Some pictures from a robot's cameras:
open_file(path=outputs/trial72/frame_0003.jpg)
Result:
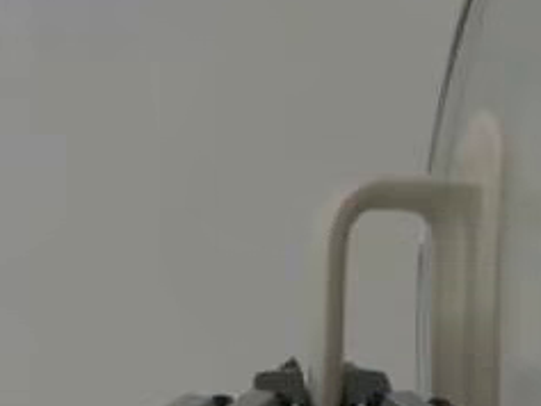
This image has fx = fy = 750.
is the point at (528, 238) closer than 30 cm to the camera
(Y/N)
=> N
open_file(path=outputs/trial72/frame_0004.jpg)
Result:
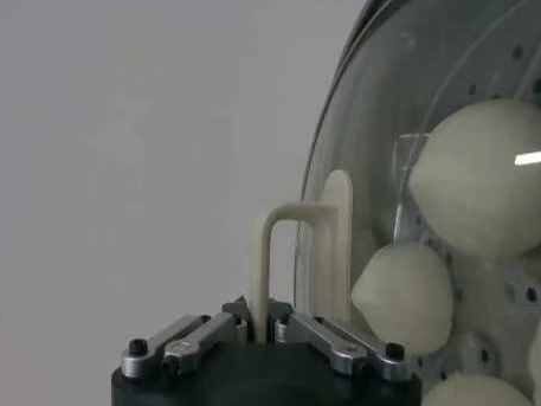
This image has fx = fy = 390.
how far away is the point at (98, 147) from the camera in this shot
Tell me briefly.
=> In this image, the depth of the point at (98, 147) is roughly 48.6 cm.
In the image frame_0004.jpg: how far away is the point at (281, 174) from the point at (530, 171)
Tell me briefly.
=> Taking depth into account, the point at (530, 171) and the point at (281, 174) are 32.8 cm apart.
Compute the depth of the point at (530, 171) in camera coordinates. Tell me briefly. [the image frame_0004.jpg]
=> Relative to the camera, the point at (530, 171) sits at a depth of 19.7 cm.
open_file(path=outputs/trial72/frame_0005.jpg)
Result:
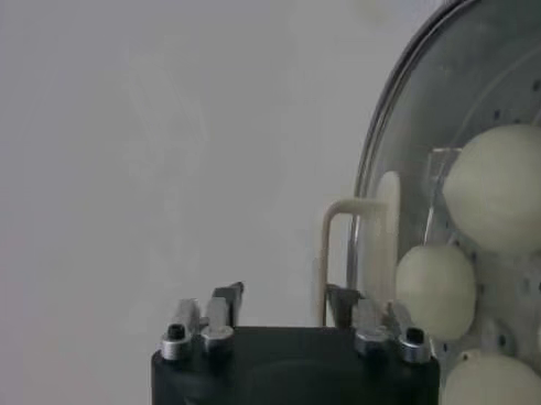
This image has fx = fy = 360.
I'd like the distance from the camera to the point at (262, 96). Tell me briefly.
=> From the viewpoint of this photo, the point at (262, 96) is 53.1 cm away.
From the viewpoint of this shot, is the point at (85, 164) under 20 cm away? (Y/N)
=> N
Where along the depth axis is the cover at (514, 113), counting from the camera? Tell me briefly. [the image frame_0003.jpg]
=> The cover at (514, 113) sits 53.7 cm from the camera.
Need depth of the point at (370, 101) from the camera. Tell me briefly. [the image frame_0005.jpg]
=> The estimated depth of the point at (370, 101) from the camera is 53.6 cm.
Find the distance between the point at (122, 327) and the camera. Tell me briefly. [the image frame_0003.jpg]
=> Looking through the camera, the point at (122, 327) is about 53.9 cm away.
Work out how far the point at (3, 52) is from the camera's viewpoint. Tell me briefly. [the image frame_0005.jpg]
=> Seen from the camera, the point at (3, 52) lies at a depth of 53.4 cm.
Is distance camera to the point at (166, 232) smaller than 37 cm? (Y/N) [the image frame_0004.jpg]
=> N
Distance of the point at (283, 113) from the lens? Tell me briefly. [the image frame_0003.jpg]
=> The camera is separated from the point at (283, 113) by 54.0 cm.
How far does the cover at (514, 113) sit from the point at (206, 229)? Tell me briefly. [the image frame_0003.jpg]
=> distance from the point at (206, 229) to the cover at (514, 113) is roughly 23.7 cm
